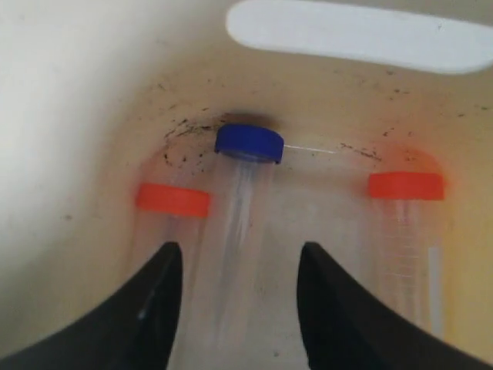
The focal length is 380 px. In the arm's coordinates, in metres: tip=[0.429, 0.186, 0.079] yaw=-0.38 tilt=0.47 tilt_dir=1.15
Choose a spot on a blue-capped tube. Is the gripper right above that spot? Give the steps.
Blue-capped tube: pixel (239, 193)
Going straight down, the gripper lands at: (238, 247)
Offset right in the picture ≈ 0.000 m
Offset up in the picture ≈ 0.028 m
Picture right, in the arm's axes = (cos(yaw), sin(yaw)) = (cos(-0.38), sin(-0.38)) = (0.929, -0.371)
Picture up, in the arm's axes = (-sin(yaw), cos(yaw)) = (0.371, 0.929)
Move = offset right · picture right + offset up · picture up = 0.000 · (0.929, -0.371) + 0.028 · (0.371, 0.929) = (0.010, 0.026) m
Target = tip + move = (0.429, 0.186) + (0.010, 0.026) = (0.439, 0.212) m
Length of the move = √(0.010² + 0.026²) = 0.028 m
Lined up (within 0.02 m)? 0.028 ≥ 0.02, so no
